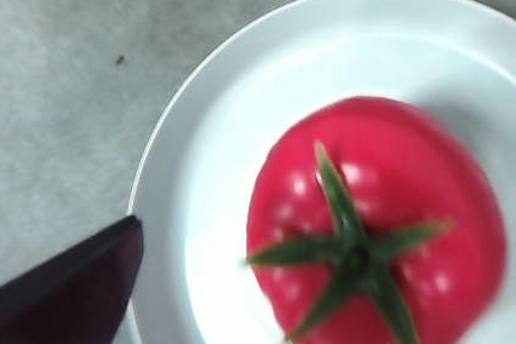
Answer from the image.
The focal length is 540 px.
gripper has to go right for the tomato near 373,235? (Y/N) Y
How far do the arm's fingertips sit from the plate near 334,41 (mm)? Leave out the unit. 111
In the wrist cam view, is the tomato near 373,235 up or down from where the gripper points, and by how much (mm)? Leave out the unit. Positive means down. 13
